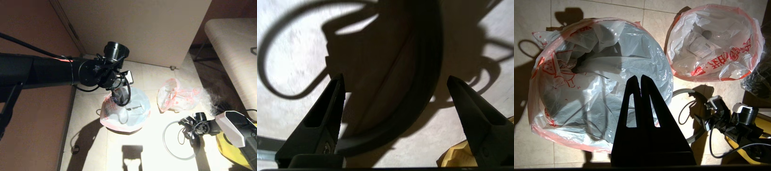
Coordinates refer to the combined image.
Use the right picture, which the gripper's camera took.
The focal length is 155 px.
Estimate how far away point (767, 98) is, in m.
0.653
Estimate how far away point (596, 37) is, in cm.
28.0
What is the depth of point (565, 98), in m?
0.314
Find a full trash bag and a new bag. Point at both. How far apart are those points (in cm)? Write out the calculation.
Full trash bag: pixel (711, 47), depth ≈ 42.6 cm
New bag: pixel (606, 71), depth ≈ 33.4 cm
Difference across the image ≈ 29.3 cm
Depth difference = 42.6 - 33.4 = 9.2 cm
Straight-line distance = sqrt(difference across the image^2 + depth difference^2) = sqrt(29.3^2 + 9.2^2) = 30.7 cm
